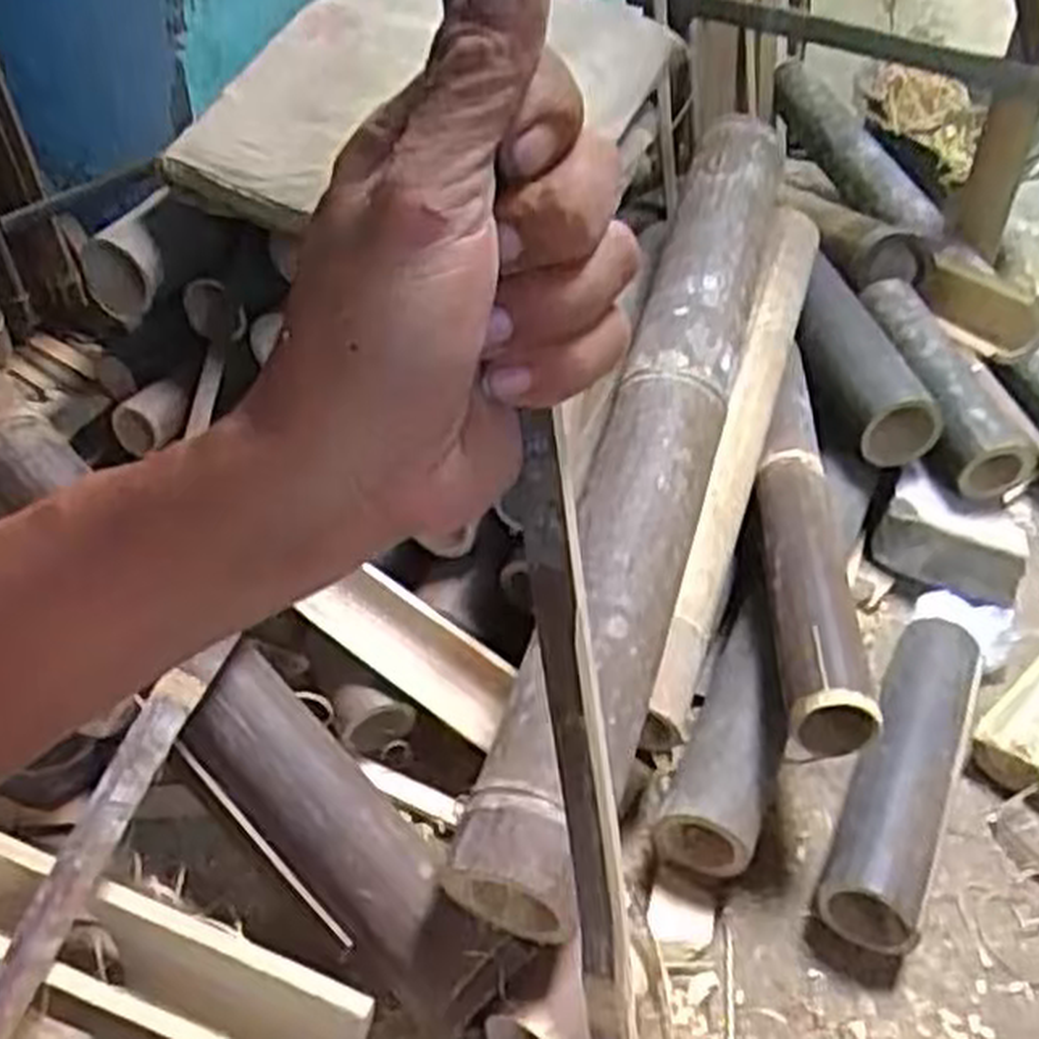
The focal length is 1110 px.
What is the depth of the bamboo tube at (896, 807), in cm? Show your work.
Opposite edges: (943, 620), (858, 948)
Physical span ≈ 24.5 cm
Span in pixels = √((943 − 858)² + (948 − 620)²) = 339 px
Distance from the camera = focal length × physical span ÷ span in pixels = 1110 × 24.5 ÷ 339 = 80.2 cm
